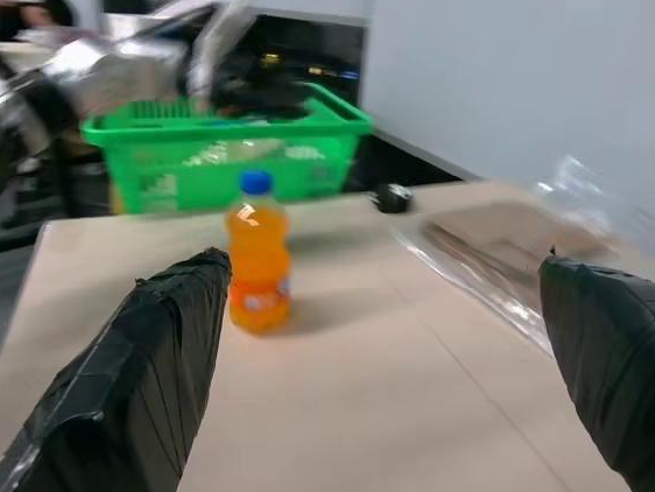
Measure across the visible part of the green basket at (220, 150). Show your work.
Real size: about 34.7 cm
Edges: (107, 163), (360, 136)
Apparent size = sqrt((360 - 107)^2 + (163 - 136)^2) = 254 px
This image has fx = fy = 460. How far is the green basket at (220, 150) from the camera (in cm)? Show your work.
Distance = focal length * real size / apparent size = 460 * 34.7 / 254 = 62.8 cm
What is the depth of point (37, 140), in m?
0.376
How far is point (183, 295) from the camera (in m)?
0.076
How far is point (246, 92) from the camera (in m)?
0.415
